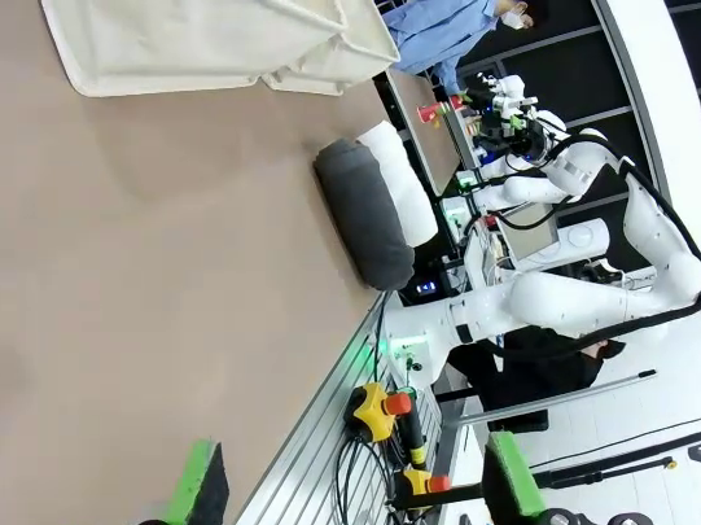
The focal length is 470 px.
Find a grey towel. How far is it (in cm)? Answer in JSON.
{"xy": [360, 214], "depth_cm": 59.0}
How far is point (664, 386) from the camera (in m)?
2.644
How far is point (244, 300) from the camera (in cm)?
40.0
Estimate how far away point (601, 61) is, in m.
3.485
